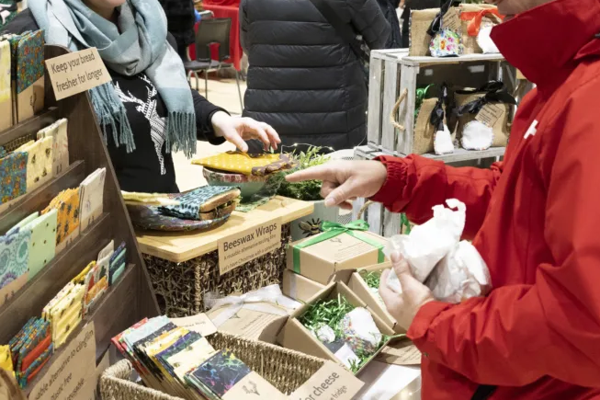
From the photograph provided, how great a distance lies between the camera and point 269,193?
217 centimetres

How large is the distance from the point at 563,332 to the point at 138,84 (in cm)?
149

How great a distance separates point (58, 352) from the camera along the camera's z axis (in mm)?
1369

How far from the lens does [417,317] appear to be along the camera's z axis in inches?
45.5

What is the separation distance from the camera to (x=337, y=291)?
1958mm

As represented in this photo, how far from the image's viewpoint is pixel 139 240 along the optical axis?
69.6 inches

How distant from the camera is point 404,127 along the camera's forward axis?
3424mm

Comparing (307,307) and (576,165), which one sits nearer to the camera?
(576,165)

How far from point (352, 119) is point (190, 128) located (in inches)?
69.8

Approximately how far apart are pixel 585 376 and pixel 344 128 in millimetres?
2921

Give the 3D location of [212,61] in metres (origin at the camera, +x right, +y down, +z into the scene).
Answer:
(-0.82, -1.30, 7.42)

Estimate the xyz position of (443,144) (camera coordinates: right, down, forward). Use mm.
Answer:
(620, -240, 3486)

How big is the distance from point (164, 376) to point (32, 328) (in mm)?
283

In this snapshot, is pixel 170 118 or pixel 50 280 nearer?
pixel 50 280

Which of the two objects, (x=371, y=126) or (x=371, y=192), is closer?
(x=371, y=192)

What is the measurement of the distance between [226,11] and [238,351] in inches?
332

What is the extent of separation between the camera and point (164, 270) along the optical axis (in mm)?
1795

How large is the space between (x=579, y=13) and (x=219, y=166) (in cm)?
118

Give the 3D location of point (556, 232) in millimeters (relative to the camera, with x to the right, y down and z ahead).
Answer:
(321, 40, 1019)

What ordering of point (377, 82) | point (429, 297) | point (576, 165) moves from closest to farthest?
point (576, 165)
point (429, 297)
point (377, 82)

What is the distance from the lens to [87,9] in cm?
206

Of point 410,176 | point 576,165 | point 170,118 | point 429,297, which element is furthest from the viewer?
point 170,118

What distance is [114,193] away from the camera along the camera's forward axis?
1.63 meters
